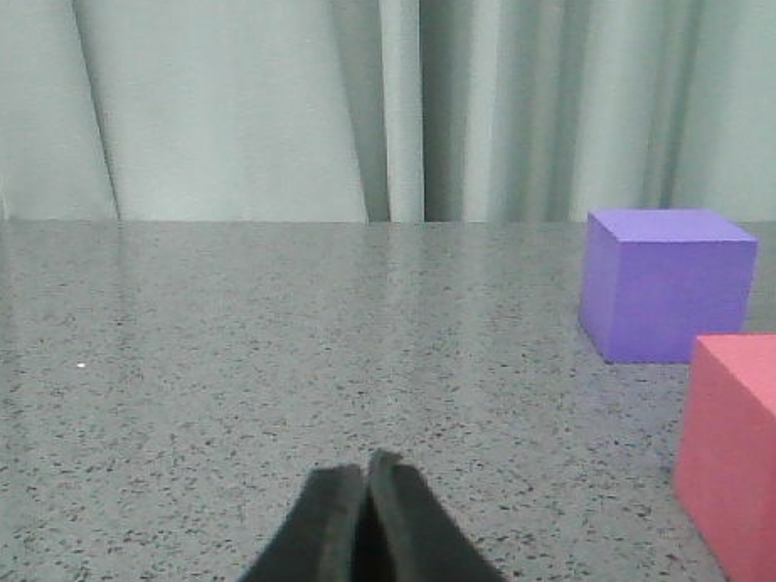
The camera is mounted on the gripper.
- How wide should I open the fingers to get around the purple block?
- 7.9 centimeters
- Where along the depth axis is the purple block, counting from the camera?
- 37.4 centimeters
